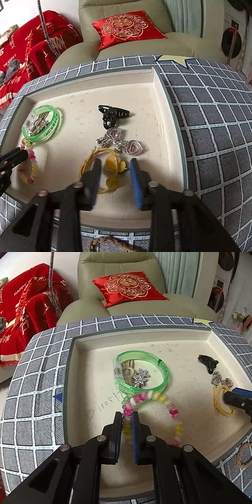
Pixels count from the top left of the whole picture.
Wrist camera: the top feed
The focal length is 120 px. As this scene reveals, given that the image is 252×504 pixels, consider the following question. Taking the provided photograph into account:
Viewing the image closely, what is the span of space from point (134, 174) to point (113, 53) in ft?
1.954

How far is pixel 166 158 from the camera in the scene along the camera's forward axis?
0.129 m

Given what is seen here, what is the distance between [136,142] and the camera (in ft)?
0.458

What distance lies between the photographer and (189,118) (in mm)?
159

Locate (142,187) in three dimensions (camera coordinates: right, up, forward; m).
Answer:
(0.012, -0.041, 0.072)

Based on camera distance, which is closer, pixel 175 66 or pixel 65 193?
pixel 65 193

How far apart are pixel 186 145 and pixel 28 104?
1.072 feet

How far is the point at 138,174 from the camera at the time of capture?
0.089m

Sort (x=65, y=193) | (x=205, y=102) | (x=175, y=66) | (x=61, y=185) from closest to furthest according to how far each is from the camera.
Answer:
(x=65, y=193) → (x=61, y=185) → (x=205, y=102) → (x=175, y=66)

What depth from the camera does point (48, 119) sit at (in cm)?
18.6

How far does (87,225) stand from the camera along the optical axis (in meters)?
0.071

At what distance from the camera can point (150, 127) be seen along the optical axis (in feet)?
0.508

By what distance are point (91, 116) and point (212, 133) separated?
18.3cm

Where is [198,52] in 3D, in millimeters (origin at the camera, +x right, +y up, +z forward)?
(383, 380, 442)

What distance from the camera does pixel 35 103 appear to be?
0.219m

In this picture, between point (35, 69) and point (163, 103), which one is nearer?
point (163, 103)

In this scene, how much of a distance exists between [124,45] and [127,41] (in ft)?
0.145
